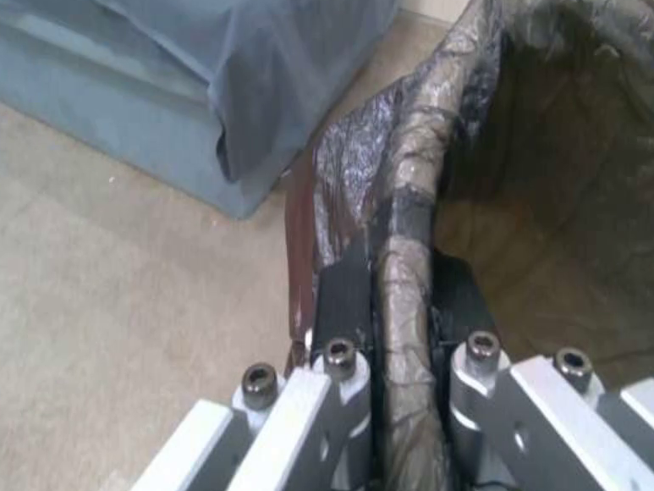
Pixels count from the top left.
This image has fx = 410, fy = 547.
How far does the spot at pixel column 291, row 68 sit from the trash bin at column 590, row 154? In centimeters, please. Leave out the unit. 45.5
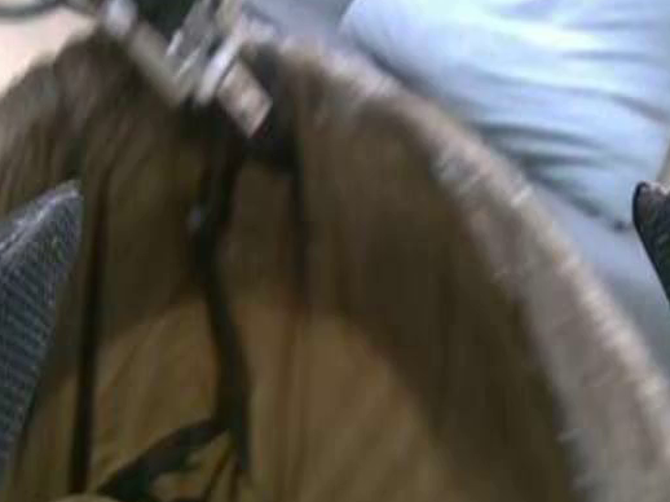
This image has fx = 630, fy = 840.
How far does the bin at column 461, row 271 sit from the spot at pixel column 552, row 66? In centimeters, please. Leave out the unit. 85.3
